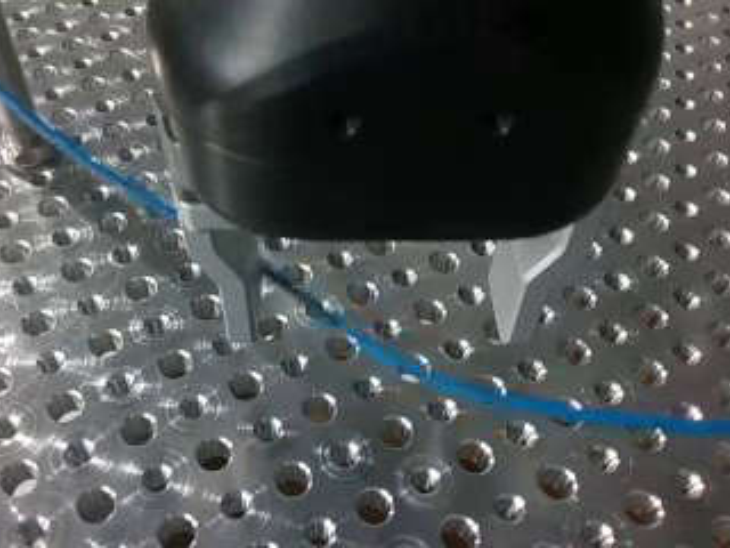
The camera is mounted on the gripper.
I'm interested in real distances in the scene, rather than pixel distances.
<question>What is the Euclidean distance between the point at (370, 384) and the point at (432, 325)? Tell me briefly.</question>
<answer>Just about 0.026 metres.</answer>
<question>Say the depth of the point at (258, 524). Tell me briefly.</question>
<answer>0.155 metres from the camera.</answer>
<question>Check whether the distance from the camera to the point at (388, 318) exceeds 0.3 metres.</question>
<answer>no</answer>
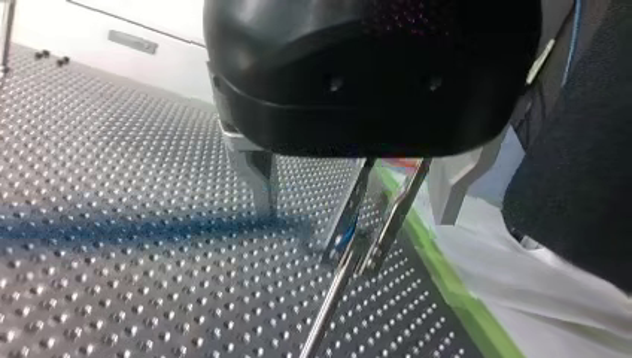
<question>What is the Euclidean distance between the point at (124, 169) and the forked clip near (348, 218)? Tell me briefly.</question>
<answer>Just about 0.333 metres.</answer>
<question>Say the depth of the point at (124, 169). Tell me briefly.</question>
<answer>0.462 metres from the camera.</answer>
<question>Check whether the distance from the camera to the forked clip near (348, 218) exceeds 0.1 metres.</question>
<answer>yes</answer>
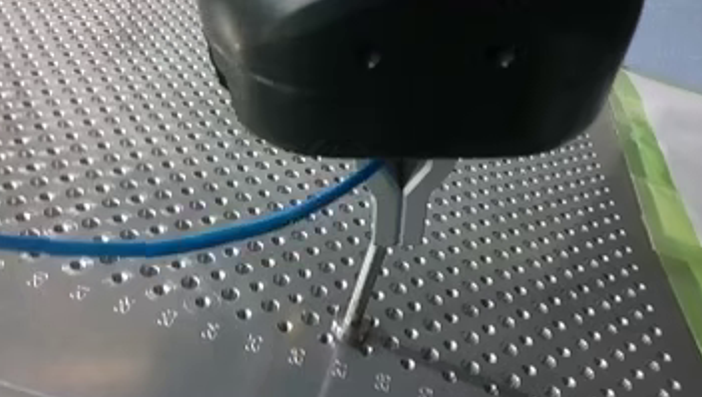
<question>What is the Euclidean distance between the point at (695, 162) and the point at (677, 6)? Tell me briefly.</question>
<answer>Just about 0.342 metres.</answer>
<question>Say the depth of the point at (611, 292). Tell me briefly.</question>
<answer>0.366 metres from the camera.</answer>
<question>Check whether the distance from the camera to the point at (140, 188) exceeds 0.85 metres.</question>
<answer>no</answer>
